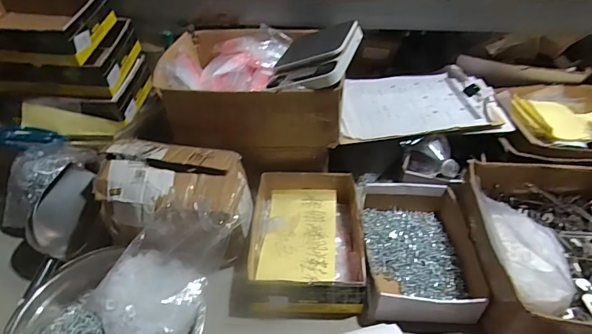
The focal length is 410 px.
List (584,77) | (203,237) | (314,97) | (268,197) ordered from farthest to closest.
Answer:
1. (584,77)
2. (268,197)
3. (314,97)
4. (203,237)

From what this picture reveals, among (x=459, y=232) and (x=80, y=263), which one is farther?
(x=459, y=232)

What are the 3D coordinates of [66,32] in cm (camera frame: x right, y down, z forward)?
(-39.3, -22.9, 69.6)

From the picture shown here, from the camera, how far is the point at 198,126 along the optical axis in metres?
0.728

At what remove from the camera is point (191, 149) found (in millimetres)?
679

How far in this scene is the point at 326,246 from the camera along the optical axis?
26.69 inches

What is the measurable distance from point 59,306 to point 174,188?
231 millimetres

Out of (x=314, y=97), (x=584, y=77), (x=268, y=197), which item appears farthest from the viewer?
(x=584, y=77)

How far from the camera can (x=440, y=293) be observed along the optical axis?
63.3 centimetres

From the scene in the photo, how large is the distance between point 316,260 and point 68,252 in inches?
16.49

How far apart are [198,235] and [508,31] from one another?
845 millimetres

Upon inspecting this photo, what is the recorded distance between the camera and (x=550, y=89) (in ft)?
3.175

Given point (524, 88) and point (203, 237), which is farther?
point (524, 88)

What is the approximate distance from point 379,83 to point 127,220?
623 mm

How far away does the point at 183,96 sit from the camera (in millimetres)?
688

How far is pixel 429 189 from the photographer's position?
2.512 ft

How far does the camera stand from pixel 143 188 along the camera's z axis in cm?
59.7

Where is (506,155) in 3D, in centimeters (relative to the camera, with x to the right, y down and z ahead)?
(41.7, -2.2, 80.4)

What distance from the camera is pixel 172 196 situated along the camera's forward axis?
0.597m

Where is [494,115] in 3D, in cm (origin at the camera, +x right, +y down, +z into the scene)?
(39.8, -10.3, 81.4)

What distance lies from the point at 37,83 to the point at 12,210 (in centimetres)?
25.0

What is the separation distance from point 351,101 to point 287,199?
10.59 inches

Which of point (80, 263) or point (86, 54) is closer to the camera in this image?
point (80, 263)
